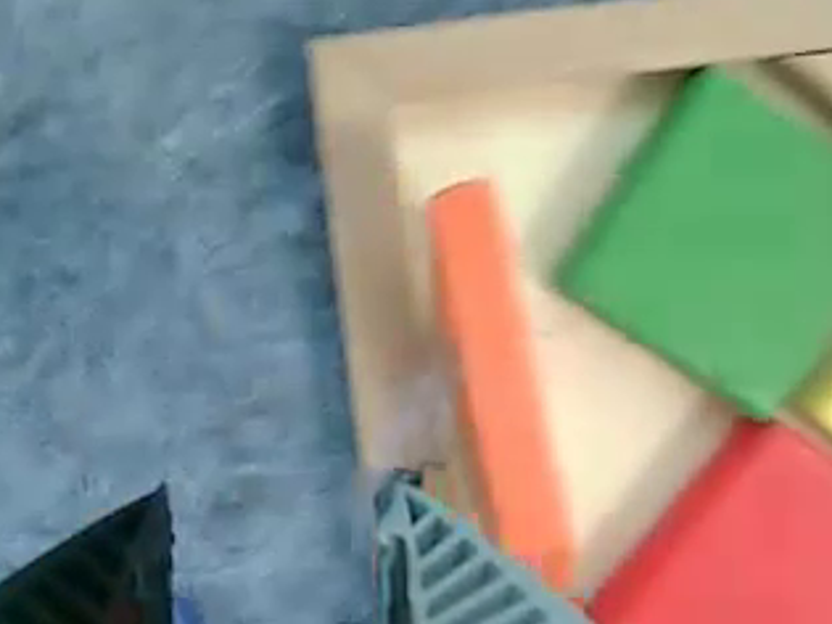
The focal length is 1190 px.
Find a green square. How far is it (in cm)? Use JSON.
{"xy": [748, 236], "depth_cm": 15.6}
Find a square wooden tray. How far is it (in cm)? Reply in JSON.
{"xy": [537, 104], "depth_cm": 16.1}
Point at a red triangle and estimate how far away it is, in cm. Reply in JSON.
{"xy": [793, 606], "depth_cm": 16.8}
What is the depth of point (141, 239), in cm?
16.9
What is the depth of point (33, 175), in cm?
16.8
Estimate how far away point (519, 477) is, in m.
0.141
